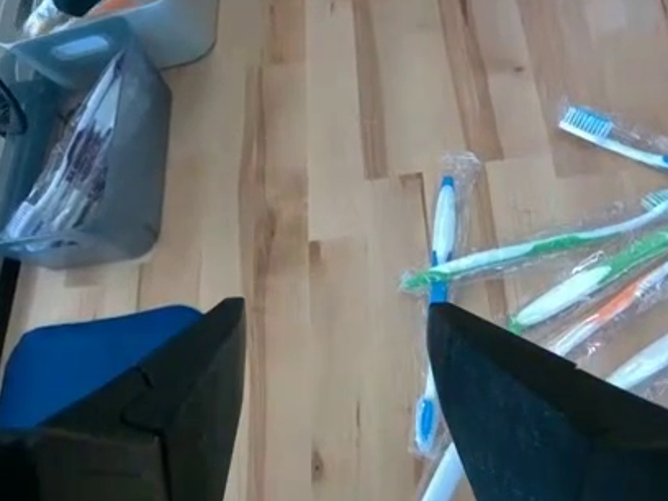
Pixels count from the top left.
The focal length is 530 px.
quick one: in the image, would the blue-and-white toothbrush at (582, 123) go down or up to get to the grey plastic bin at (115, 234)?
down
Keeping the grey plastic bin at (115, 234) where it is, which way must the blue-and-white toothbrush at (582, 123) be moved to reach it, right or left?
left
